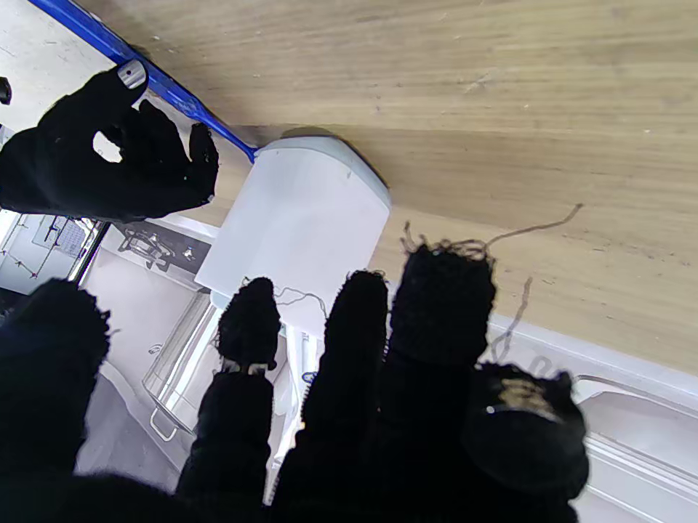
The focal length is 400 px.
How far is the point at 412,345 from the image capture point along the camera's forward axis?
0.256ft

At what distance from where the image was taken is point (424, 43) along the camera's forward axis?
0.151m

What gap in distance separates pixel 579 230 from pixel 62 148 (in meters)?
0.307

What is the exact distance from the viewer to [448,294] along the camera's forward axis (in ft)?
0.265

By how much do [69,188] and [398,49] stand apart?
0.720 feet

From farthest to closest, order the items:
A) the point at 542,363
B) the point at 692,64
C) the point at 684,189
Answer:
the point at 542,363 > the point at 684,189 > the point at 692,64

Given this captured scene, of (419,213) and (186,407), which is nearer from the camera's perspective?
(419,213)

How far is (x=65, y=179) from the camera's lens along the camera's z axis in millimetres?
237

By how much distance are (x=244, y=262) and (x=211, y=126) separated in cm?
14.0

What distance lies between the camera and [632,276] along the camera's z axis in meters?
0.262

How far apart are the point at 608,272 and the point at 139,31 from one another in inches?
12.57

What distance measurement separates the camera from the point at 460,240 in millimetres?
323

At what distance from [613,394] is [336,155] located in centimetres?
38.2

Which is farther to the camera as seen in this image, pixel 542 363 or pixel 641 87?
pixel 542 363

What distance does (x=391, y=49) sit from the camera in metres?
0.161

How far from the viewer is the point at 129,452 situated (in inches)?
26.93

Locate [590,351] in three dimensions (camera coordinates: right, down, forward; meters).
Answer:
(0.244, 0.093, 0.432)

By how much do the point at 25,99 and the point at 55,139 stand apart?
1.201 feet

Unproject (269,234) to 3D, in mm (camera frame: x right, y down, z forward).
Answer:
(-47, -16, 227)

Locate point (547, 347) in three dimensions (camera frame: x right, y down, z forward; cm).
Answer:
(21.3, 9.5, 45.6)

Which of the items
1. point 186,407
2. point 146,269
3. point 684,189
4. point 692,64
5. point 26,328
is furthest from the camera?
point 146,269

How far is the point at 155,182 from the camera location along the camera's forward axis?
0.277m

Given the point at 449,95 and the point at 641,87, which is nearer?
the point at 641,87
